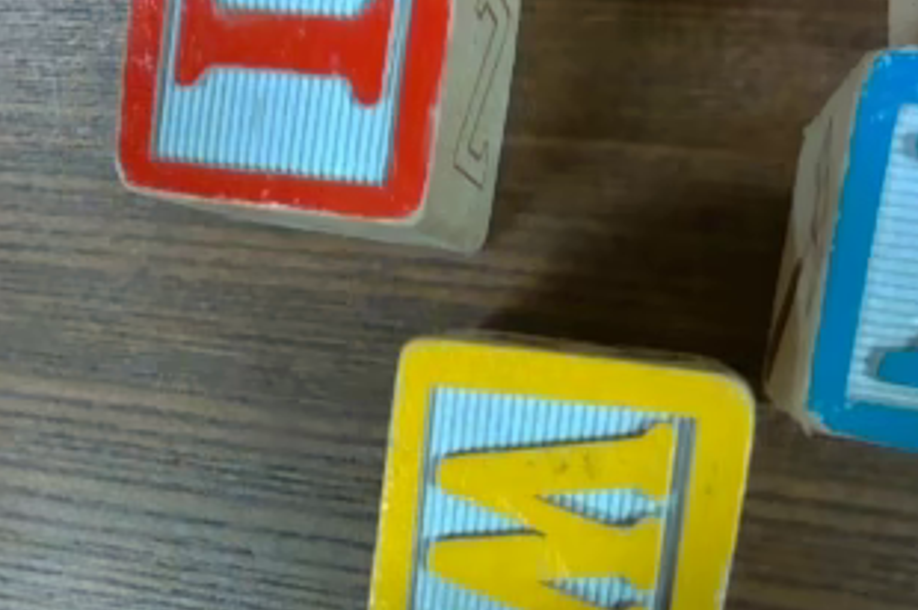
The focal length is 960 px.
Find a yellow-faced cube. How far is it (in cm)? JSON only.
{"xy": [570, 451], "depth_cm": 7.9}
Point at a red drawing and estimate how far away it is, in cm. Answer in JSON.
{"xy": [333, 45], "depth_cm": 8.1}
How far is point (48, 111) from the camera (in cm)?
12.1
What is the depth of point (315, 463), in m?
0.12
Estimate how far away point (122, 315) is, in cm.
12.1
